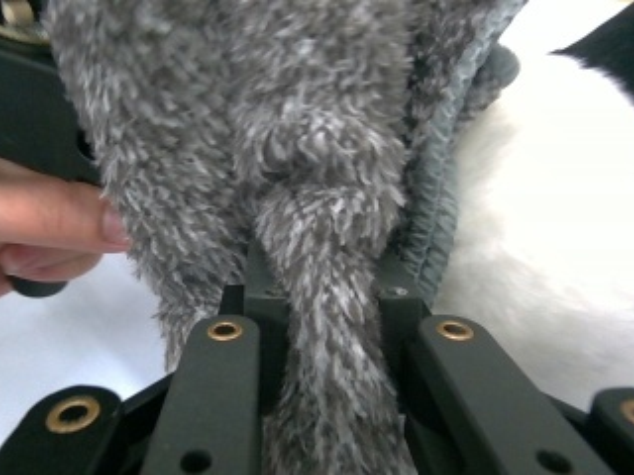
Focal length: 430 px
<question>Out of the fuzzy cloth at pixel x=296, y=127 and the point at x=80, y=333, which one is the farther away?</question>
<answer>The point at x=80, y=333.</answer>
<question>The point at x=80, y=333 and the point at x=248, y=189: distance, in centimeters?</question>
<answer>20.5 centimeters.</answer>
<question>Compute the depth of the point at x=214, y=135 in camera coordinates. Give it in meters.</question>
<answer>0.085 meters.</answer>
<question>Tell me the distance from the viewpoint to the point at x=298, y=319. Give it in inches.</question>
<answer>3.0 inches.</answer>
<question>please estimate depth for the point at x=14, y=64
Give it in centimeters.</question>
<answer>9.9 centimeters.</answer>
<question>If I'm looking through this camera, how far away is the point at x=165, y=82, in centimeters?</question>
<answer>8.7 centimeters.</answer>
